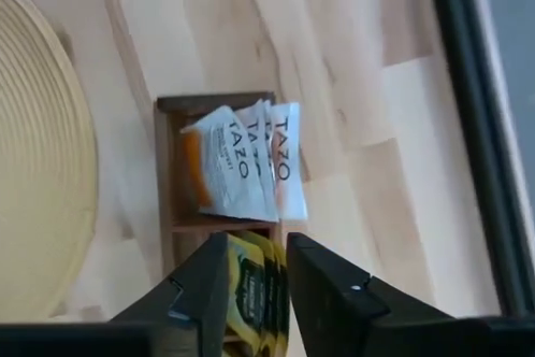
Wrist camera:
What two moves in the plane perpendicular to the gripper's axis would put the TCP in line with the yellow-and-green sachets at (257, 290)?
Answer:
0.5 cm right, then 6.9 cm down
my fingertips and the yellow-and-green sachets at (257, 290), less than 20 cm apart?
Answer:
yes
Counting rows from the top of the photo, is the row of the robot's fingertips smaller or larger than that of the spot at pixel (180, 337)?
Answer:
smaller
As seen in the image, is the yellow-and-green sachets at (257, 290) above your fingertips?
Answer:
no
